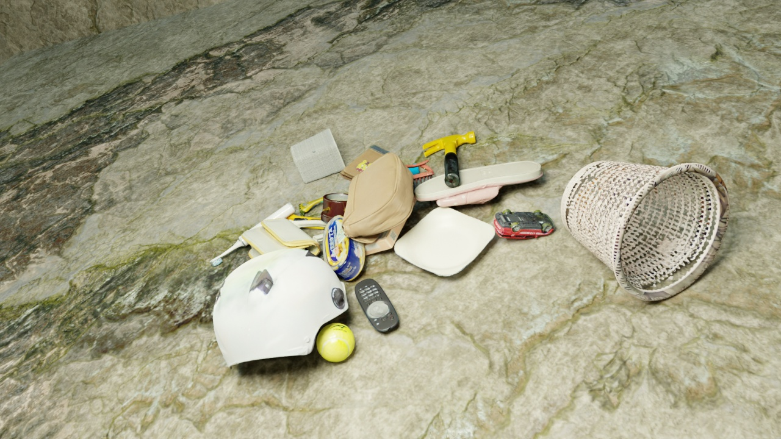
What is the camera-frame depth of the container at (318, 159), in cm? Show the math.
Opposite edges: (295, 165), (337, 147)
Actual size parallel to the image plane ≈ 11.6 cm
Size in pixels = √((337 - 295)² + (165 - 147)²) = 46 px
Focal length ≈ 560 px
Distance = focal length · actual size / size in pixels = 560 · 11.6 / 46 = 141.2 cm
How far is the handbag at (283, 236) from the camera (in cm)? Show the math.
Opposite edges: (241, 240), (317, 240)
Actual size parallel to the image plane ≈ 16.3 cm
Size in pixels = 317 - 241 = 76 px
Distance = focal length · actual size / size in pixels = 560 · 16.3 / 76 = 120.1 cm
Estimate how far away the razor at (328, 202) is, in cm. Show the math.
Opposite edges: (299, 205), (346, 205)
Actual size parallel to the image plane ≈ 11.0 cm
Size in pixels = 346 - 299 = 47 px
Distance = focal length · actual size / size in pixels = 560 · 11.0 / 47 = 131.1 cm
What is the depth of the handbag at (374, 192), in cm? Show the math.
Opposite edges: (376, 159), (376, 239)
Actual size parallel to the image plane ≈ 16.2 cm
Size in pixels = 239 - 159 = 80 px
Distance = focal length · actual size / size in pixels = 560 · 16.2 / 80 = 113.4 cm
